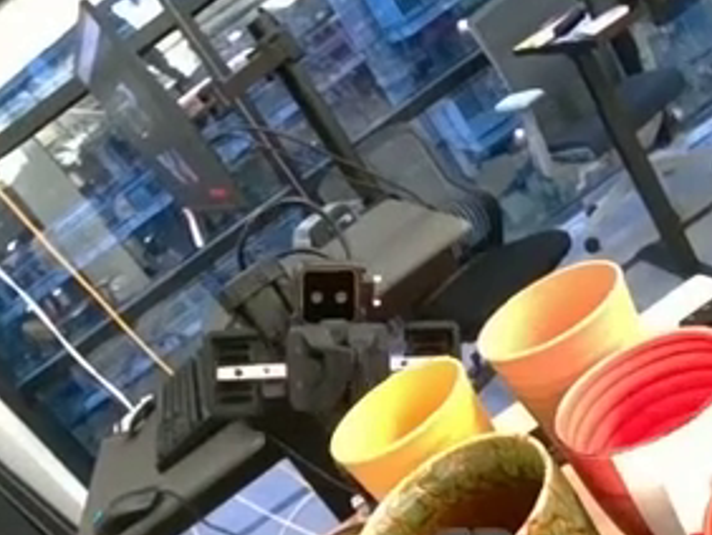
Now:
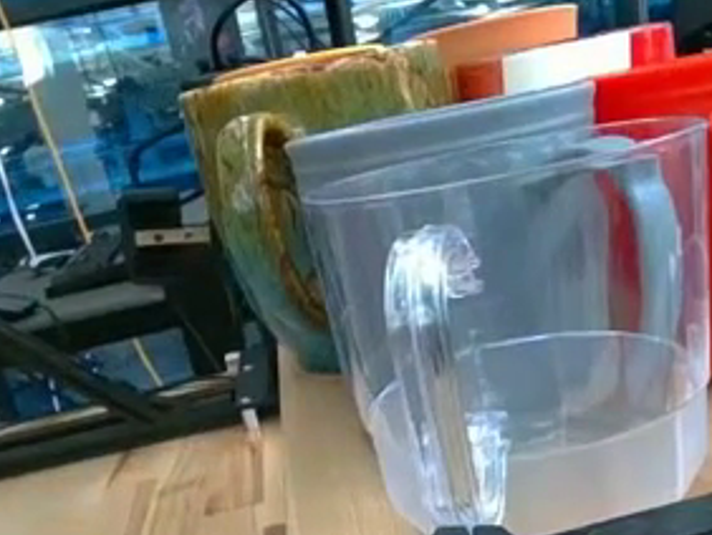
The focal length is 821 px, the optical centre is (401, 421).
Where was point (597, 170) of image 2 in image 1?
out of view
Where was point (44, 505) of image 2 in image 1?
out of view
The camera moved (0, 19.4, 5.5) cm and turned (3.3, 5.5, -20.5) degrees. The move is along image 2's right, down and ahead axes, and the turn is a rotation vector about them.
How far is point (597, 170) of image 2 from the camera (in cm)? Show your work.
Match in image 1: out of view, so can't triangulate
Estimated depth ≈ 17.5 cm
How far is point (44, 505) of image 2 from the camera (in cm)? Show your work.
Match in image 1: out of view, so can't triangulate
Estimated depth ≈ 66.6 cm
